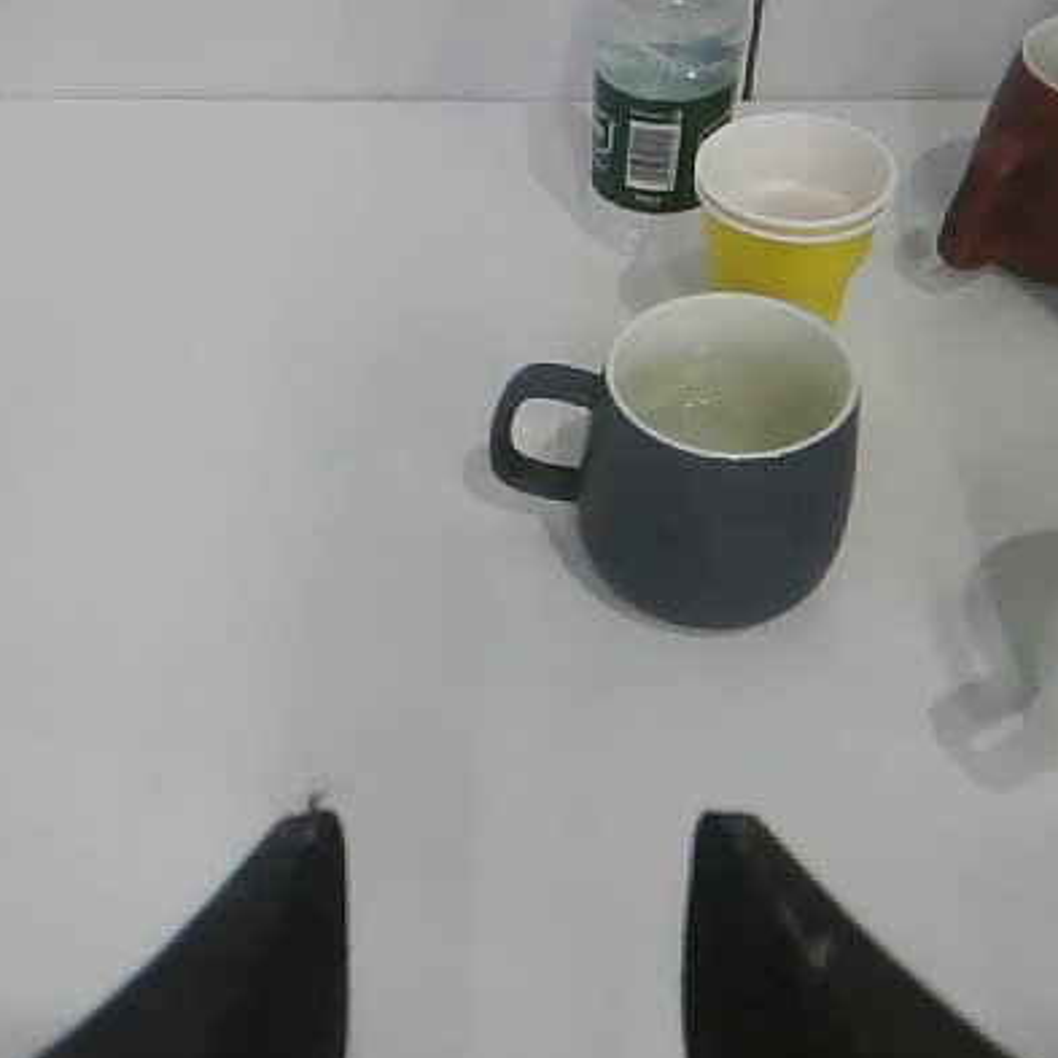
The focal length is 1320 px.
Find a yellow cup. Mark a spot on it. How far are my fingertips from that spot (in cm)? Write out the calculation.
Where the fingertips would meet: pixel (515, 947), depth ≈ 12.0 cm
Yellow cup: pixel (798, 184), depth ≈ 51.8 cm
Ahead = object depth - fingertip depth = 51.8 - 12.0 = 39.8 cm
Right of the fingertips ≈ 11.9 cm
Down from the fingertips ≈ -18.0 cm
Total distance = √(ahead² + right² + down²) = √(39.8² + 11.9² + (-18.0)²) = 45.3 cm
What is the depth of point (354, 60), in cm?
66.1
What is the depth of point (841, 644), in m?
0.436
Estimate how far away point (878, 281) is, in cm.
56.9
